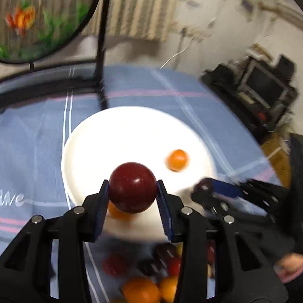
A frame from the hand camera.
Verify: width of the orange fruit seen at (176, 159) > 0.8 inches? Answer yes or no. yes
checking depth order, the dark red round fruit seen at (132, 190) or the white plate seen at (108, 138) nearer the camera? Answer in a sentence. Between the dark red round fruit seen at (132, 190) and the white plate seen at (108, 138), the one closer to the camera is the dark red round fruit.
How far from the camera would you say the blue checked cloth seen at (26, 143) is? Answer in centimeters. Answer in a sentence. The blue checked cloth seen at (26, 143) appears at a camera distance of 23.4 centimeters.
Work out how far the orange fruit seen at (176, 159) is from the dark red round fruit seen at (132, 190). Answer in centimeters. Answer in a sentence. The distance from the orange fruit seen at (176, 159) to the dark red round fruit seen at (132, 190) is 14.8 centimeters.
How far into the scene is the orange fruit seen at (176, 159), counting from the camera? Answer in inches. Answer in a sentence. The depth of the orange fruit seen at (176, 159) is 9.0 inches.
